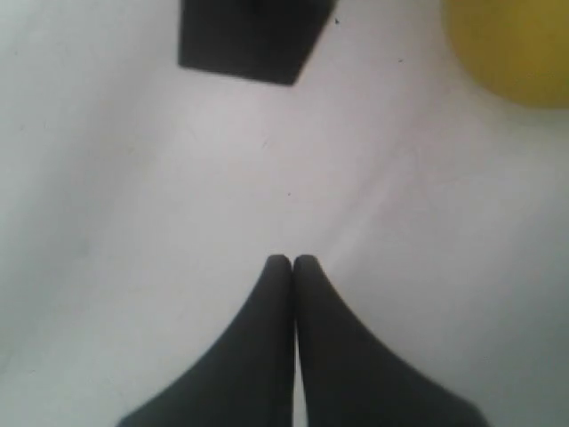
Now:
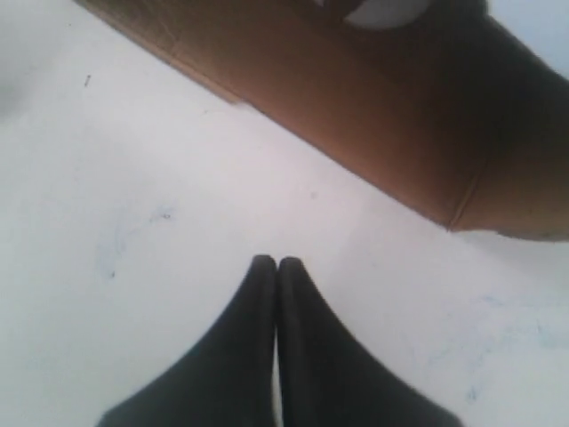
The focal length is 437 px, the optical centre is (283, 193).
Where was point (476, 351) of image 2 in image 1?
out of view
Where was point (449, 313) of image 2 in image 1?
out of view
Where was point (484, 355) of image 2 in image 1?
out of view
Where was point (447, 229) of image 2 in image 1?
out of view
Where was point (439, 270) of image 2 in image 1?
out of view
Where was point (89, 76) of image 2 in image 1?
out of view
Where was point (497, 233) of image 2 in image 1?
out of view
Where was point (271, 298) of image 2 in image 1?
on the gripper
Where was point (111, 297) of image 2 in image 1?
out of view
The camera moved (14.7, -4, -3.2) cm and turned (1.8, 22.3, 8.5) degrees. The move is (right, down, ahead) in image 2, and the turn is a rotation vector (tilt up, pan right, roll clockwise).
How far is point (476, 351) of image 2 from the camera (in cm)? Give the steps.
In image 1: out of view, so can't triangulate
Estimated depth: about 23.2 cm
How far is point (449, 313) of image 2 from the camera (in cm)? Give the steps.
In image 1: out of view, so can't triangulate
Estimated depth: about 23.2 cm
